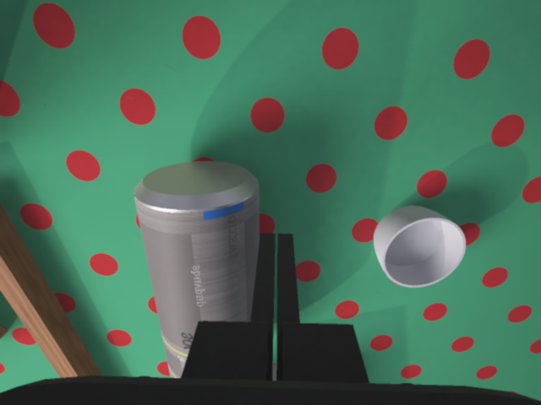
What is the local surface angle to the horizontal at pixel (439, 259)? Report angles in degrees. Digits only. 83
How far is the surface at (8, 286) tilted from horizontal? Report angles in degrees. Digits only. 0
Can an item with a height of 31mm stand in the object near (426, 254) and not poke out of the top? no
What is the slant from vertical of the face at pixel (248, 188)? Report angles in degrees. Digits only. 16
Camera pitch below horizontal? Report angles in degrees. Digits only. 66
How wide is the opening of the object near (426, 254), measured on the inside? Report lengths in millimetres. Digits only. 42
